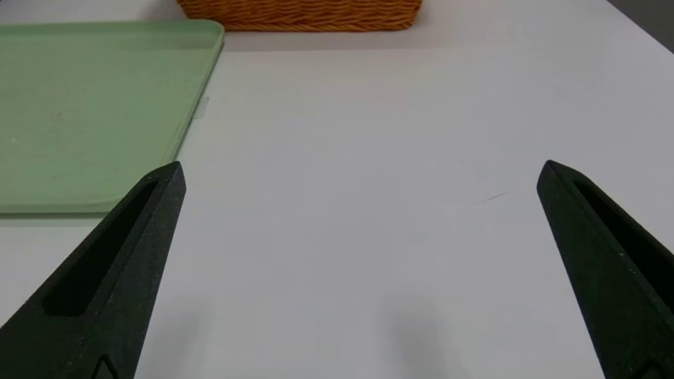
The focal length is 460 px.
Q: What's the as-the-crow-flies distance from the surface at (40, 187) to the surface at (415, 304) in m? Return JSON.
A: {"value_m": 0.242}
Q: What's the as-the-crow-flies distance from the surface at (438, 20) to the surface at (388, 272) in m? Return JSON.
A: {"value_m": 0.337}
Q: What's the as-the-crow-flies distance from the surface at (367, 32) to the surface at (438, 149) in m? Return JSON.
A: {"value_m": 0.199}
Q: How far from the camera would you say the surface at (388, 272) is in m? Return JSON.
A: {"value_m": 0.235}
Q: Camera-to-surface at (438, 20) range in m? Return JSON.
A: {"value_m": 0.481}
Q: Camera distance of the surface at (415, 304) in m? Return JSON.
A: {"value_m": 0.220}
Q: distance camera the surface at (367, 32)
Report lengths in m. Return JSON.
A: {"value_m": 0.461}
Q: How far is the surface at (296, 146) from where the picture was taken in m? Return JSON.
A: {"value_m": 0.317}
